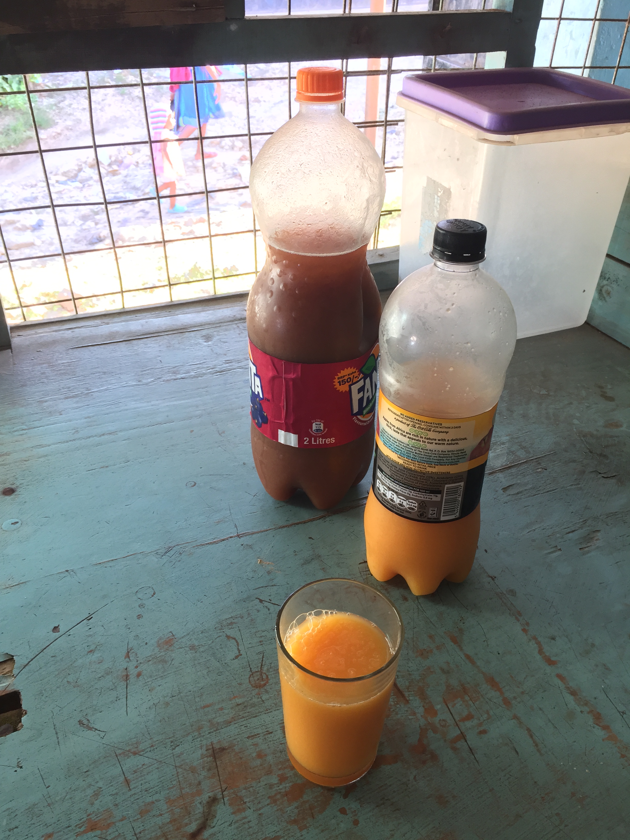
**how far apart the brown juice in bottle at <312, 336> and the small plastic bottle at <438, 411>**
10.6 cm

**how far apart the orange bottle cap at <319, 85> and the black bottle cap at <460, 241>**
15.4 cm

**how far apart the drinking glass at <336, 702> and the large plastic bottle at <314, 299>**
27.7 cm

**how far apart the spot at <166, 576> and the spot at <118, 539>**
5.7 cm

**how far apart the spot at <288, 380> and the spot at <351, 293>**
7.7 cm

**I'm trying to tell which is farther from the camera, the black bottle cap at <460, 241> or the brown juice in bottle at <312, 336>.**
the brown juice in bottle

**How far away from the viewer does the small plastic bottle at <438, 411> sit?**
57.7 cm

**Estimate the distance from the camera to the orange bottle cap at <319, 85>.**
57.2 cm

